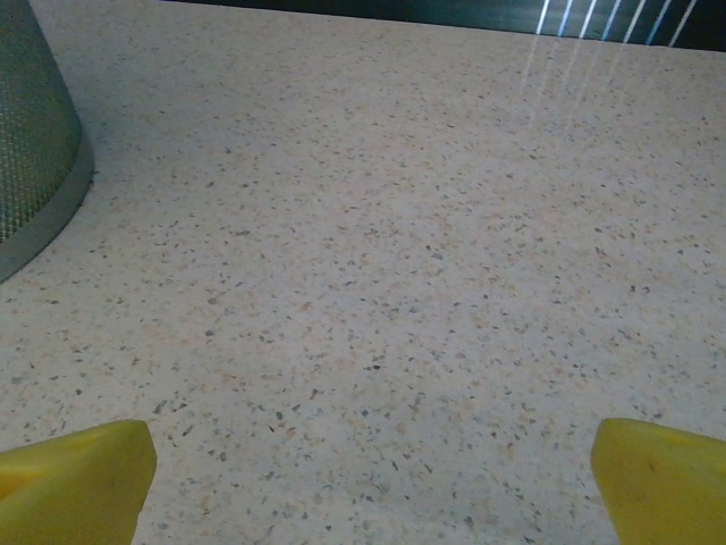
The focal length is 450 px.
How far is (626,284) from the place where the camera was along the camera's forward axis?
0.213 meters

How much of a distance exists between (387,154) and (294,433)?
0.582ft

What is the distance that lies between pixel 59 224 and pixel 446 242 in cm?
19.9

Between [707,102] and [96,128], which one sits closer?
[96,128]

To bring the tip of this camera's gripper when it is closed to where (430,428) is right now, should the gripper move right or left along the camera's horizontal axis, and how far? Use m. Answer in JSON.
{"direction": "right", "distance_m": 0.024}

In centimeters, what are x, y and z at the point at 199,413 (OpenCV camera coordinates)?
(-6.4, 5.3, 17.2)

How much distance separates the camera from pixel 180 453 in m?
0.162

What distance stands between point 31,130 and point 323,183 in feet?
0.462

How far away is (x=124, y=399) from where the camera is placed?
175mm

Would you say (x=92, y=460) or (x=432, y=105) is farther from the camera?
(x=432, y=105)

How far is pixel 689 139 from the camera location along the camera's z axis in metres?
0.290

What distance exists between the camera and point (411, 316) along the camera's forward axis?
201 mm

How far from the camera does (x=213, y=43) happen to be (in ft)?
1.217

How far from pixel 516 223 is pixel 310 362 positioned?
5.29 inches

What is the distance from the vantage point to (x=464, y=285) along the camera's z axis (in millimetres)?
212

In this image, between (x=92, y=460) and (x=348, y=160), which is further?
(x=348, y=160)

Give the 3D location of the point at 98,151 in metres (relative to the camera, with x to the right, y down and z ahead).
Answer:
(-0.167, -0.079, 0.276)

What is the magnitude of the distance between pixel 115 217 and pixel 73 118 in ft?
0.196

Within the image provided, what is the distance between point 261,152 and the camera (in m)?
0.276

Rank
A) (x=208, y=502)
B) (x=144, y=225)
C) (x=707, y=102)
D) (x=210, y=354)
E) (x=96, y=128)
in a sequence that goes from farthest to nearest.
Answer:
1. (x=707, y=102)
2. (x=96, y=128)
3. (x=144, y=225)
4. (x=210, y=354)
5. (x=208, y=502)

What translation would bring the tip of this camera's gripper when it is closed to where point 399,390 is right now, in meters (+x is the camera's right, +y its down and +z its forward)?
(0.013, 0.011, 0.086)

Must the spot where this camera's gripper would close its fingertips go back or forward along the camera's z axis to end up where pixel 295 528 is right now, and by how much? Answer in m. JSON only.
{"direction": "forward", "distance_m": 0.054}

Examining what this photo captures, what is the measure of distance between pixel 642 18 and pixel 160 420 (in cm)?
45.3

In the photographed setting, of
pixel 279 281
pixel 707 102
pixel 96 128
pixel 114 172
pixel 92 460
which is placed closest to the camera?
pixel 92 460

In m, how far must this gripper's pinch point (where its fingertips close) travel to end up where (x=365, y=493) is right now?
0.073

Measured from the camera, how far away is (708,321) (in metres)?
0.200

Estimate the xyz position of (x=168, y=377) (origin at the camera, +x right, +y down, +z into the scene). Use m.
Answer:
(-0.080, 0.041, 0.181)
